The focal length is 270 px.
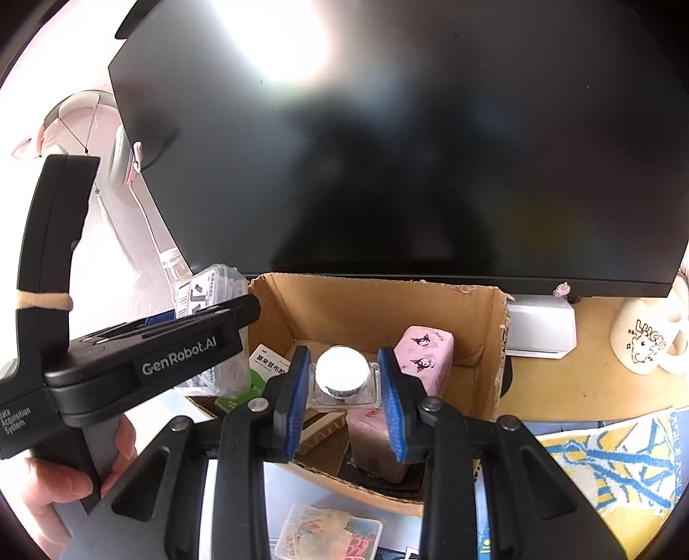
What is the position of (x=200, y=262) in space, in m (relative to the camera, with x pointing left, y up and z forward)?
(0.191, 0.032, 0.318)

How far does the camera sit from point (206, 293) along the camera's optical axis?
15.6cm

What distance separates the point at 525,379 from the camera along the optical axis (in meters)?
0.213

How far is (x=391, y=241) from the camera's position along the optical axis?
0.210m

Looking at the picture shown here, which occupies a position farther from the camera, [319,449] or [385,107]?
[319,449]

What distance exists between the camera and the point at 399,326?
0.244m

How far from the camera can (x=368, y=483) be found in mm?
160

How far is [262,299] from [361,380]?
0.194 metres

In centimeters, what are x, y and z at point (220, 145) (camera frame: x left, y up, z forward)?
(10.9, 12.5, 19.4)

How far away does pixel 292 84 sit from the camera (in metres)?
0.144

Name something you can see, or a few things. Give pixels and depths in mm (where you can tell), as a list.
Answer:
- pink patterned pack [424,349]: 185 mm
- silver cap [342,375]: 115 mm
- floss box [207,293]: 156 mm
- small clear case [330,534]
- cream mug [646,340]

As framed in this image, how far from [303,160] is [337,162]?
2.8 centimetres

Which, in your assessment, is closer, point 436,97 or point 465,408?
point 436,97

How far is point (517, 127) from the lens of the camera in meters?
0.117

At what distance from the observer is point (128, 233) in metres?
0.327

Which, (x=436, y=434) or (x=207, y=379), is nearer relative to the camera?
(x=436, y=434)

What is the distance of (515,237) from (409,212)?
85 mm

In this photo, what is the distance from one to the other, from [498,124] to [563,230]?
0.094 m
